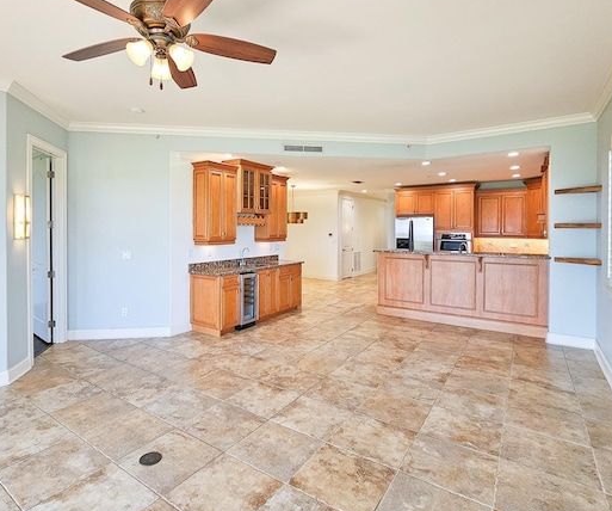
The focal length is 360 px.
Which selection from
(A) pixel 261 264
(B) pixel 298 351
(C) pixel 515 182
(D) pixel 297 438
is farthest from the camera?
(C) pixel 515 182

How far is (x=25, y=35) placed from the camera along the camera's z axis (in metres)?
2.49

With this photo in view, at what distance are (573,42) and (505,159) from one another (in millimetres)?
2895

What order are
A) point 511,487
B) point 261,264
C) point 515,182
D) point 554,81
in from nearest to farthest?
point 511,487
point 554,81
point 261,264
point 515,182

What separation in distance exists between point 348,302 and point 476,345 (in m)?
2.97

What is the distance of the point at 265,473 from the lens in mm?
2242

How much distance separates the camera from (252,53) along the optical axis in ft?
6.78

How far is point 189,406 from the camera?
307cm

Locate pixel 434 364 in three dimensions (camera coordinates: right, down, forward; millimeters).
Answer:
(1400, 1164, 3916)

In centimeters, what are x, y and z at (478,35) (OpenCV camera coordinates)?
(121, -154, 235)

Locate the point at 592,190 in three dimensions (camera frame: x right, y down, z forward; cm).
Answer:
(317, -73, 380)

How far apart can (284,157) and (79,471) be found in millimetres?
4086

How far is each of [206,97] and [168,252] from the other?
86.9 inches

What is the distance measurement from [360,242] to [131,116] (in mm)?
8117

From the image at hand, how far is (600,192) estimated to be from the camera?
3.84 metres

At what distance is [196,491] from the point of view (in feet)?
6.92

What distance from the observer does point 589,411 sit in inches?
113

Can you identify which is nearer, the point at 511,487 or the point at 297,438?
the point at 511,487

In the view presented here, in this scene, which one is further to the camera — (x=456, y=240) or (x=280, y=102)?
(x=456, y=240)

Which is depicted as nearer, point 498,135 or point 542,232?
point 498,135

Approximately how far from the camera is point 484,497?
2028 millimetres

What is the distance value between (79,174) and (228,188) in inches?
74.8

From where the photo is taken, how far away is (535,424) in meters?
2.71
